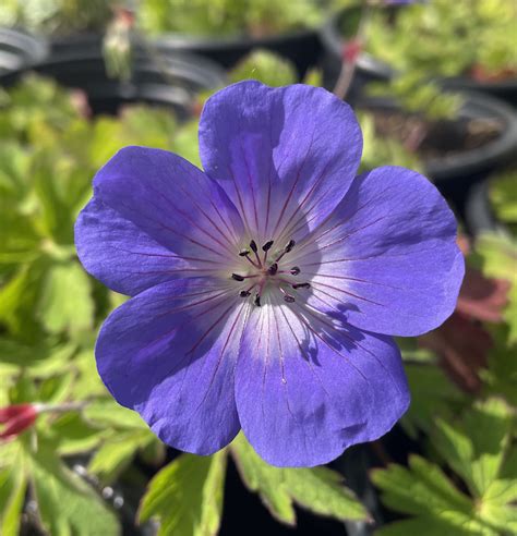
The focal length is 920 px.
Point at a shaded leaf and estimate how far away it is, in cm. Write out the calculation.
Pixel: (296, 487)
Endpoints: (236, 462), (368, 515)
Apparent span = √((368 - 236)² + (515 - 462)²) = 142 px
Actual span ≈ 2.2 cm
Depth = focal length · actual span / apparent span = 920 · 2.2 / 142 = 14.3 cm
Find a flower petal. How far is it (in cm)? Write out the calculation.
Pixel: (176, 361)
Endpoints: (160, 284), (195, 452)
Apparent span = √((195 - 160)² + (452 - 284)²) = 172 px
Actual span ≈ 2.4 cm
Depth = focal length · actual span / apparent span = 920 · 2.4 / 172 = 12.8 cm
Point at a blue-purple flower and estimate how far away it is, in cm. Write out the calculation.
Pixel: (265, 278)
Endpoints: (229, 441), (304, 88)
Apparent span = √((304 - 229)² + (441 - 88)²) = 361 px
Actual span ≈ 5.0 cm
Depth = focal length · actual span / apparent span = 920 · 5.0 / 361 = 12.7 cm
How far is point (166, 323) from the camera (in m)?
0.128
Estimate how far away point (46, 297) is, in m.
0.168
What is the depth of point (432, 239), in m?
0.127
